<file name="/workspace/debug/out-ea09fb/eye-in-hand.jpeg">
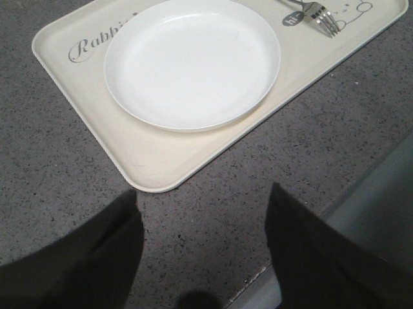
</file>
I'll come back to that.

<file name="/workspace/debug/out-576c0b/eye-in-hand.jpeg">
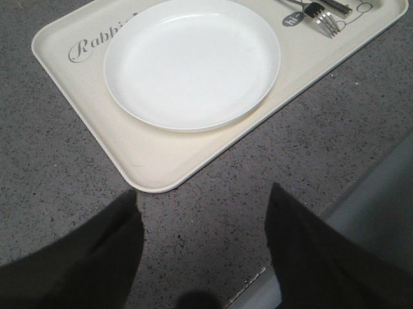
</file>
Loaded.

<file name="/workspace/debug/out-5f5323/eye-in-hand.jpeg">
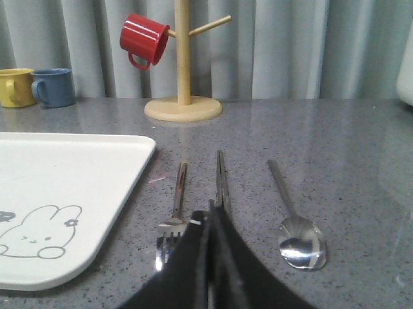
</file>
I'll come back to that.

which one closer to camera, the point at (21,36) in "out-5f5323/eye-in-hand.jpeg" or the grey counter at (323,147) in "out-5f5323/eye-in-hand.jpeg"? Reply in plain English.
The grey counter at (323,147) in "out-5f5323/eye-in-hand.jpeg" is closer to the camera.
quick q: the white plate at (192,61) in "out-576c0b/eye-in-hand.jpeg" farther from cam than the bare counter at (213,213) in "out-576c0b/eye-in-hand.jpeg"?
yep
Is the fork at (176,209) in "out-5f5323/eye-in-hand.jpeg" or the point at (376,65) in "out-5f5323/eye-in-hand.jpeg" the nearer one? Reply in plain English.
The fork at (176,209) in "out-5f5323/eye-in-hand.jpeg" sits closer.
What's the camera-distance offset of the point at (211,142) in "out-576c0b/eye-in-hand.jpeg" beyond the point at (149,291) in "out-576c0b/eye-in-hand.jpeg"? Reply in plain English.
The gap is 2.3 inches.
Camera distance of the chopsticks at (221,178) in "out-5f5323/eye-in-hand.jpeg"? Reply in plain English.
Its depth is about 14.0 inches.
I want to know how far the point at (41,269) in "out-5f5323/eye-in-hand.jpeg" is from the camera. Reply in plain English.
Around 9.0 inches.
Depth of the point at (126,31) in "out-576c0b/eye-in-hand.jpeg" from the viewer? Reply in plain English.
Roughly 14.1 inches from the viewpoint.
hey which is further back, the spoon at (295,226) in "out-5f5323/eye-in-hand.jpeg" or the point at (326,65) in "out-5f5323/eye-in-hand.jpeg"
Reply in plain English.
The point at (326,65) in "out-5f5323/eye-in-hand.jpeg" is the more distant one.
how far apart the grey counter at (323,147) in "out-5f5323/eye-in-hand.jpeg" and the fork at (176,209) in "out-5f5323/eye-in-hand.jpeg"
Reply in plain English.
9.6 inches or so.
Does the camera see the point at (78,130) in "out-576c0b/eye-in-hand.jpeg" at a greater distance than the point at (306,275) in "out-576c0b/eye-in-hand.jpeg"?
yep
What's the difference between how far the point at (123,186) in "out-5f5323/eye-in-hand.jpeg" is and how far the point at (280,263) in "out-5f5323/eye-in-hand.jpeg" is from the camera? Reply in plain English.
About 4.0 inches.
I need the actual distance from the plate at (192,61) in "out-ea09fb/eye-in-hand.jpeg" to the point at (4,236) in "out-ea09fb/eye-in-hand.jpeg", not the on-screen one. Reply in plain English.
approx 9.5 inches
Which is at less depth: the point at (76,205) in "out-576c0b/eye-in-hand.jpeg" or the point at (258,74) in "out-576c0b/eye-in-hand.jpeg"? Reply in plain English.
Looks like the point at (76,205) in "out-576c0b/eye-in-hand.jpeg".
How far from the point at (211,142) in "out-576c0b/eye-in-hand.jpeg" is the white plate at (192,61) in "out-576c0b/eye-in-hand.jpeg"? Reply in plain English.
About 4.1 inches apart.
